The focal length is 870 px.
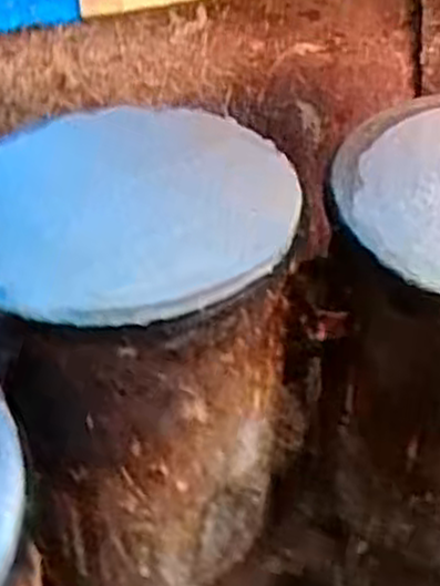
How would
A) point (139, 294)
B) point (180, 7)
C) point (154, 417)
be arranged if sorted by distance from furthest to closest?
point (180, 7), point (154, 417), point (139, 294)

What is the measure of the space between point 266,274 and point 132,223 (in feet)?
0.486

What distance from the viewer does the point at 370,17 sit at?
1314mm

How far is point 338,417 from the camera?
111.1cm

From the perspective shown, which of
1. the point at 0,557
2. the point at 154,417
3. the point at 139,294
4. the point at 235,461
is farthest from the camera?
the point at 235,461

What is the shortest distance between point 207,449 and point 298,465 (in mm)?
417

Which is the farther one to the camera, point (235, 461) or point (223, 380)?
point (235, 461)

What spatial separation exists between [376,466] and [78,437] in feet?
1.278

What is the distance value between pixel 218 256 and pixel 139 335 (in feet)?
0.364

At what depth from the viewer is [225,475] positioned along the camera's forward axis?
1035mm

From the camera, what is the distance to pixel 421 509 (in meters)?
1.116

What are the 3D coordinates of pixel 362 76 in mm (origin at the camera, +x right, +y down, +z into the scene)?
(230, -348, 1373)

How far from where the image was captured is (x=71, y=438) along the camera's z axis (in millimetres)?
944

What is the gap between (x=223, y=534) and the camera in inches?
44.90

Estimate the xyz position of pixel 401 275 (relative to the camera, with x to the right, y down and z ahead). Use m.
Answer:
(0.183, -0.018, 0.873)

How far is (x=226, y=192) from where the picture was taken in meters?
0.932

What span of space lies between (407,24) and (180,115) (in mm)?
496

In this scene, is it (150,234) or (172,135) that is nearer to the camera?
(150,234)

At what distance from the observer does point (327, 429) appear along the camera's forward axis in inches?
44.82

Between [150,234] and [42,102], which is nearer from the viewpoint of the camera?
[150,234]

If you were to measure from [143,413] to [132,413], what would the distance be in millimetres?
12

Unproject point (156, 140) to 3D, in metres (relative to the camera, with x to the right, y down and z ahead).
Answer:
(-0.070, -0.171, 0.969)

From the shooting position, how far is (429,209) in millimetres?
927
